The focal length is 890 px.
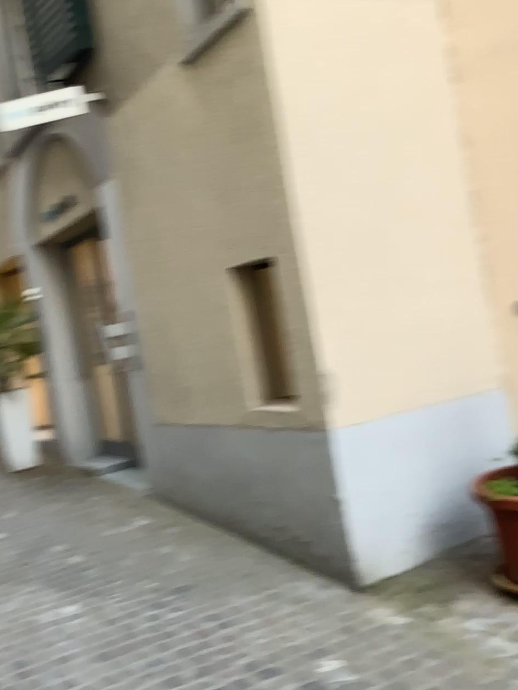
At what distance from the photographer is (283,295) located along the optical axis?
419 cm

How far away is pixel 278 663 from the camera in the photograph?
10.9 ft

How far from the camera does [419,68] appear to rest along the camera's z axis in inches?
174

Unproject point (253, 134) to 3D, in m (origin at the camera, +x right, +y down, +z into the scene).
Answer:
(-0.02, -0.98, 4.13)

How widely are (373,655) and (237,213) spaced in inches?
84.7

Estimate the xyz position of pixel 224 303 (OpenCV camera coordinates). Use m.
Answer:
(-0.18, -0.22, 4.68)

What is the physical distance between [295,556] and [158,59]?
2.76 meters

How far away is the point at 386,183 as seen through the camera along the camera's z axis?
4.26 meters

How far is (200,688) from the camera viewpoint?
3.22m

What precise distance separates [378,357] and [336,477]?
23.7 inches

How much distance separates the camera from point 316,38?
13.5 ft

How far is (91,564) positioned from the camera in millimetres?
4763

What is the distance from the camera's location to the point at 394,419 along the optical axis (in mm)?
4172

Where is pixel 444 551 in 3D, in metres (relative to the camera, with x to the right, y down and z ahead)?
(0.87, 0.98, 4.25)

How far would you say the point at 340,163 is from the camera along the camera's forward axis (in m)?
4.13
